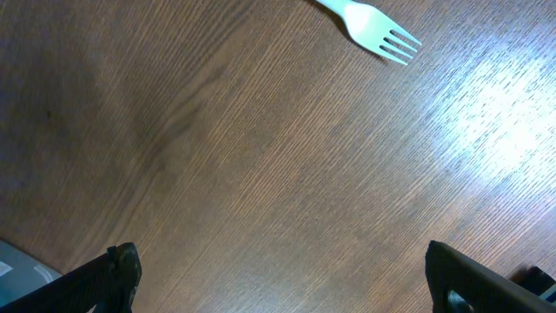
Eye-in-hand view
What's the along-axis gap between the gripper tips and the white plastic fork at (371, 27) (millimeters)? Around 152 mm.
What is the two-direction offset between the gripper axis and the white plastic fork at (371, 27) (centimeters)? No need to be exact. 7 cm right, 7 cm up.
